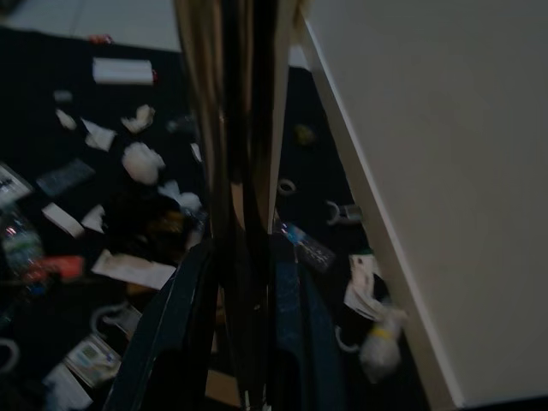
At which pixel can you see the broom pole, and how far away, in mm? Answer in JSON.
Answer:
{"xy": [235, 128], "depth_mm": 69}

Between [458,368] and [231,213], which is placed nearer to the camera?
[231,213]

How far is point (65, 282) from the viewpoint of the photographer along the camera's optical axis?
0.68 meters

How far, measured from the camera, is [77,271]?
68.9cm

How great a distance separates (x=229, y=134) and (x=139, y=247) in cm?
68.4

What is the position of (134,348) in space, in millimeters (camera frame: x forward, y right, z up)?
(66, -27, -28)

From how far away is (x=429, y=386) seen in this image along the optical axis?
727mm

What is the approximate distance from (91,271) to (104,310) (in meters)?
0.09

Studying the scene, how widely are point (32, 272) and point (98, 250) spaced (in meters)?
0.12

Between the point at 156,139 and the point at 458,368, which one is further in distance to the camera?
the point at 156,139

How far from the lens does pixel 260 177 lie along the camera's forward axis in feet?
0.25

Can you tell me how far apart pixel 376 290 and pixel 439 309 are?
0.500 ft

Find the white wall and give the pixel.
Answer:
(428,171)

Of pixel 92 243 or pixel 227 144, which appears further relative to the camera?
pixel 92 243

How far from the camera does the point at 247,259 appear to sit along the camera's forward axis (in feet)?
0.30

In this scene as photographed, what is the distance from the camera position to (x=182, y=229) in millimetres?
698

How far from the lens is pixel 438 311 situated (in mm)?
737

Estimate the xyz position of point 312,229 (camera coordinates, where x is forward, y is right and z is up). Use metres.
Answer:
(0.903, 0.093, -0.071)

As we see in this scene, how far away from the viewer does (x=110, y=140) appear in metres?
0.90
